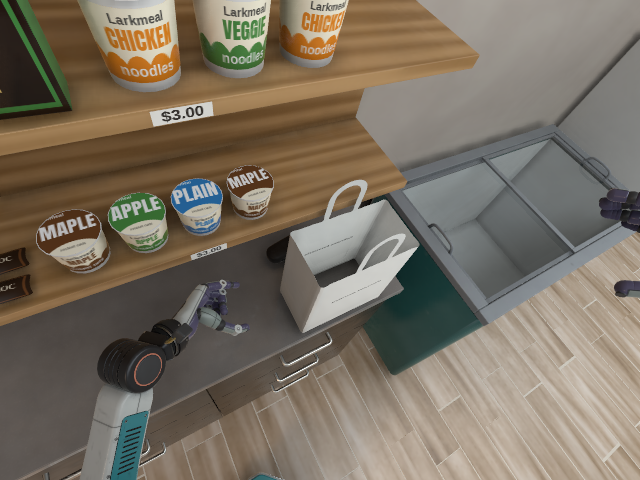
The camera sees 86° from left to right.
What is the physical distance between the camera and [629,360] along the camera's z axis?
2081 mm

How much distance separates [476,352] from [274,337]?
1488 millimetres

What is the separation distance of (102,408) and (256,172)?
460mm

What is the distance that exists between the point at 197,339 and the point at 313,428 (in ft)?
3.259

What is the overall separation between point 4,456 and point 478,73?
157.4 cm

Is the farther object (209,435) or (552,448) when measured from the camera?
(552,448)

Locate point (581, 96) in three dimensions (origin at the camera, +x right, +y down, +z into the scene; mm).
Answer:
(1314, -721, 1715)

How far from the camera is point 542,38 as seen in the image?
1137mm

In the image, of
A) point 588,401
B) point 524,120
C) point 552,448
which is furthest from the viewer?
point 588,401

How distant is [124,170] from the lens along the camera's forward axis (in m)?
0.716

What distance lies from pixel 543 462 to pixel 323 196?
6.100 ft

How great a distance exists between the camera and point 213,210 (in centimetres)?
61.1

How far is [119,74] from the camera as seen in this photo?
37.1cm

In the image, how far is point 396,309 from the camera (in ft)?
4.865

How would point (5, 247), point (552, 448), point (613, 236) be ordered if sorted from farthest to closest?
point (552, 448) → point (613, 236) → point (5, 247)

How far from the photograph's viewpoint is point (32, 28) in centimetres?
29.0

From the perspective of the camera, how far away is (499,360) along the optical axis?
1.931 meters

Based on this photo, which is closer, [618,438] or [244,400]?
[244,400]

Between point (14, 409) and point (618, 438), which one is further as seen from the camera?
point (618, 438)

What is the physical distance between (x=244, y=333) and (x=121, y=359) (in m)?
0.419

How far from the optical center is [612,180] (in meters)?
1.543

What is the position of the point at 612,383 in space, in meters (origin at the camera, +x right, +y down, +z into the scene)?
(1.695, 0.832, 1.978)

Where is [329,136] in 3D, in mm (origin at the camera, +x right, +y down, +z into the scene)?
(25, -268, 885)
